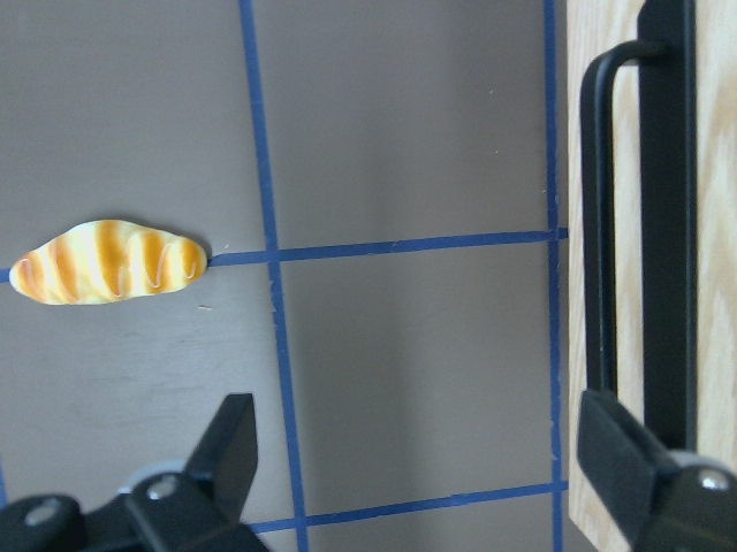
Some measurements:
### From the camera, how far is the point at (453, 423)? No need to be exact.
48 centimeters from the camera.

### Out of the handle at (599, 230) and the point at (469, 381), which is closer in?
The handle at (599, 230).

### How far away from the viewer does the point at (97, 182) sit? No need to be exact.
I'd say 41 centimeters.

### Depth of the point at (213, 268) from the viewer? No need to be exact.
About 43 centimeters from the camera.

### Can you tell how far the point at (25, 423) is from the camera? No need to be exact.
Looks like 43 centimeters.

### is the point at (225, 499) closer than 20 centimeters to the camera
Yes.

